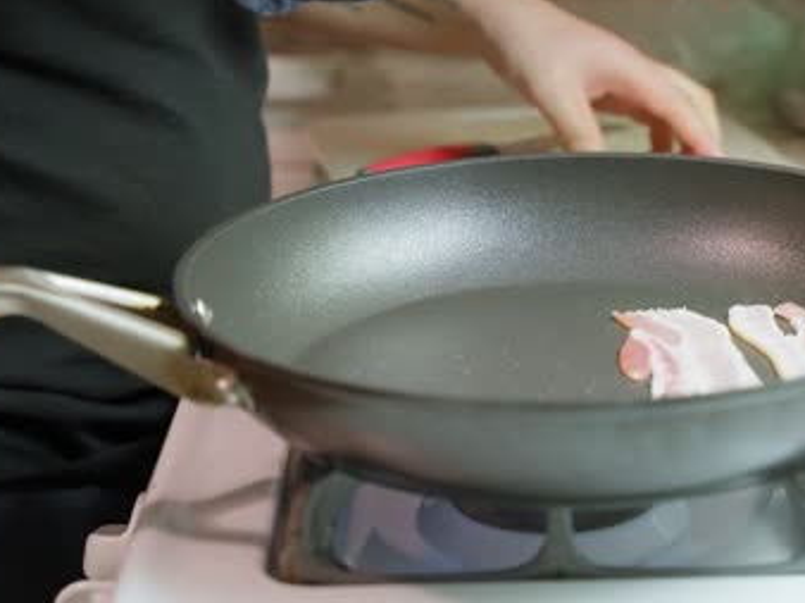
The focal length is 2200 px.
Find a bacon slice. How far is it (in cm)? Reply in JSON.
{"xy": [682, 353], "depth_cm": 89.2}
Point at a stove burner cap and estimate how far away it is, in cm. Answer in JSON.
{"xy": [541, 518], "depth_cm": 83.7}
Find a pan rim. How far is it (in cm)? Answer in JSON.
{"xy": [572, 408], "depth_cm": 72.8}
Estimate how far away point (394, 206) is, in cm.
97.6
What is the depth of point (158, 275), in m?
1.064
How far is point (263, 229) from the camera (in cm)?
91.9
